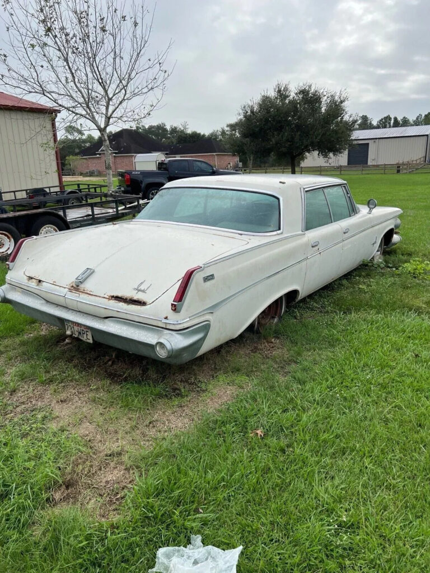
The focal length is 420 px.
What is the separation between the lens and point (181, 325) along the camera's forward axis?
2.68 m

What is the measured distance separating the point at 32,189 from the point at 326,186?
26.4 ft

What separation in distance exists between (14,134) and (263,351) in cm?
1305

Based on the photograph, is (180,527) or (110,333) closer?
(180,527)

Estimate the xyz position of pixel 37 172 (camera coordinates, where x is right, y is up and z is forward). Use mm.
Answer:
(-6025, 3874, 14414)

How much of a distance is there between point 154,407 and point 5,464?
3.16ft

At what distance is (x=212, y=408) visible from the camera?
116 inches

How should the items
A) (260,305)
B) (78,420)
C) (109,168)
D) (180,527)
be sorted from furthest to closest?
(109,168), (260,305), (78,420), (180,527)

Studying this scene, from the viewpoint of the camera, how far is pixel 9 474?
2.29 m

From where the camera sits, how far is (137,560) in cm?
184

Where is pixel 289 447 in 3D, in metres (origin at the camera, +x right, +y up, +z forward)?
(0.44, -0.96, 2.52)

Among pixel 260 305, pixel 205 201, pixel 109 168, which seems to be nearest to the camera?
pixel 260 305

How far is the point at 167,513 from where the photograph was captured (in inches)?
80.9

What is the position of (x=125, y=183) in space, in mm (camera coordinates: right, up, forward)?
(-3249, 3715, 15328)

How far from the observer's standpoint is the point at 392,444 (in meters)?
2.53

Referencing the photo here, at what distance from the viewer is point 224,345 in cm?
385

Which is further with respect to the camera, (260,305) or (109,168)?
(109,168)

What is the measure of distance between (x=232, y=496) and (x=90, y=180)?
37.3 metres

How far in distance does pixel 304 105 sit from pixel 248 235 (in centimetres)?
2819

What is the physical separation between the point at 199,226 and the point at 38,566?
2759 millimetres

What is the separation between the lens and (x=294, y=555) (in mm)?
1857

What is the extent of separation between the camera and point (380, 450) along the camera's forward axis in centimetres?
247

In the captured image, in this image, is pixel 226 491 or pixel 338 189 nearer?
pixel 226 491
